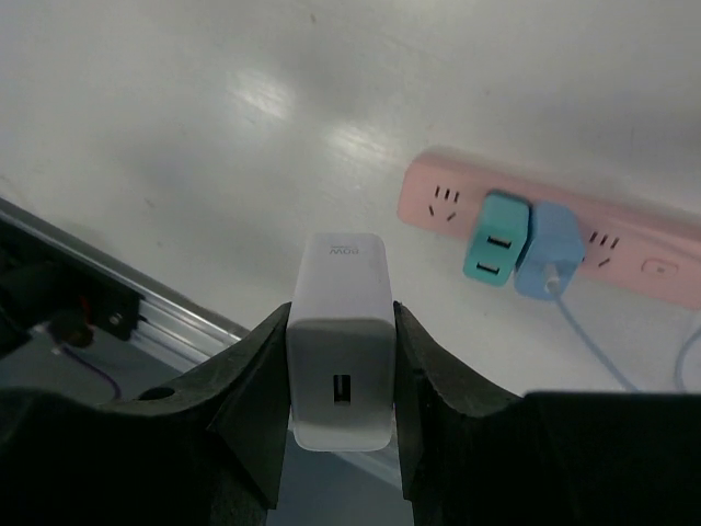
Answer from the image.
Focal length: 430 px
Question: What's the depth of the point at 30,143 in this frame in centimeters?
Answer: 41.0 cm

Question: What's the depth of the point at 581,419 in this frame in centimeters?
Answer: 3.2 cm

Question: What's the depth of the point at 481,183 in this frame in centimeters?
Answer: 27.1 cm

